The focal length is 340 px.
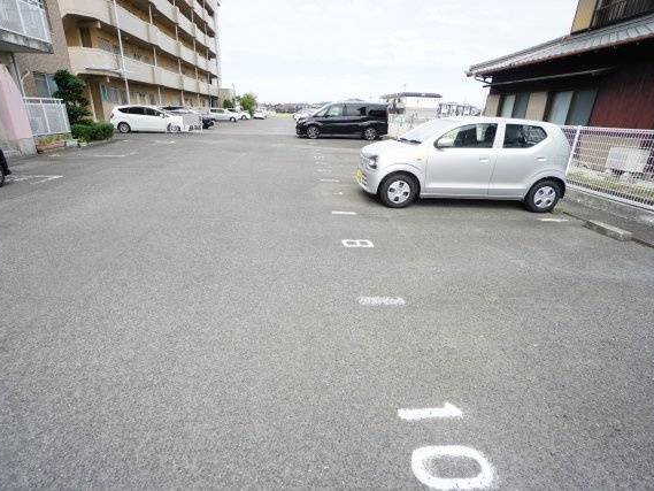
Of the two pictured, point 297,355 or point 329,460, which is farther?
point 297,355

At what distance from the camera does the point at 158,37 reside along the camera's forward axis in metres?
27.4

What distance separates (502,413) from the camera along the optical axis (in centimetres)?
217

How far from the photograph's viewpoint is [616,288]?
155 inches

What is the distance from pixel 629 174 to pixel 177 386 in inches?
324

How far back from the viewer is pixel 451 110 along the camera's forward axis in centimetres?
4444

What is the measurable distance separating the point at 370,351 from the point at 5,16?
583 inches

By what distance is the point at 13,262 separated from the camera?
12.1 feet

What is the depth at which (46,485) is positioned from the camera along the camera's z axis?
1.57 m

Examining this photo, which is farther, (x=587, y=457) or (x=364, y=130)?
(x=364, y=130)

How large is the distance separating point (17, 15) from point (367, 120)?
50.1 feet

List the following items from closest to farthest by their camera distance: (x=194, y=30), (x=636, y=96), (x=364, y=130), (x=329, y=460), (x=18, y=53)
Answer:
(x=329, y=460) → (x=636, y=96) → (x=18, y=53) → (x=364, y=130) → (x=194, y=30)

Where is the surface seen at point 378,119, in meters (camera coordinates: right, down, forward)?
(2.98, -7.34, 19.91)

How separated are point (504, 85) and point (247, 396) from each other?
635 inches

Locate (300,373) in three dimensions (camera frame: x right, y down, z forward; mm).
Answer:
(-186, 884, 2343)

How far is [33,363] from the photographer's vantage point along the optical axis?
7.46ft

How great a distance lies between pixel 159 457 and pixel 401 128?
71.1 ft

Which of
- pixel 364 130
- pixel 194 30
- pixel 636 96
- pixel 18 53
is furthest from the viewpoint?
pixel 194 30

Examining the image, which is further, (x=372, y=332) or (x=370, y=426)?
(x=372, y=332)

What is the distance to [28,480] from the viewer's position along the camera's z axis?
1591mm

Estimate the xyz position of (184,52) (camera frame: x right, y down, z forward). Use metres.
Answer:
(-14.63, -19.75, 34.23)

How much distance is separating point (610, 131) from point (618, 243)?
2.68 m

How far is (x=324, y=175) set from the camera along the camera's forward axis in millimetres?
9428
